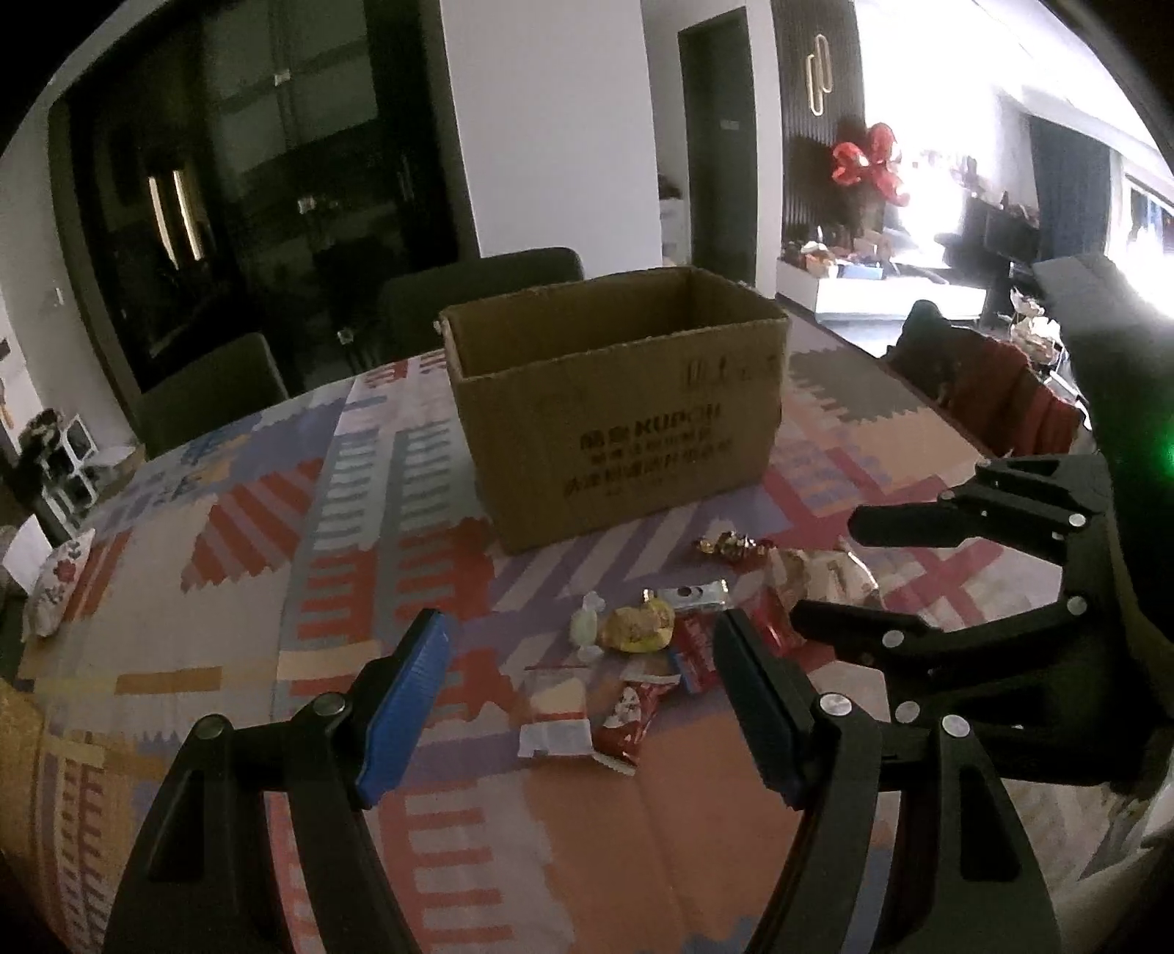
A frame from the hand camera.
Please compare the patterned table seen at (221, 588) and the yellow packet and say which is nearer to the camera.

yellow packet

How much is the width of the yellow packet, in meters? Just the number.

0.048

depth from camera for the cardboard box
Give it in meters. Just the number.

0.288

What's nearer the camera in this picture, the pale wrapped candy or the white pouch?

white pouch

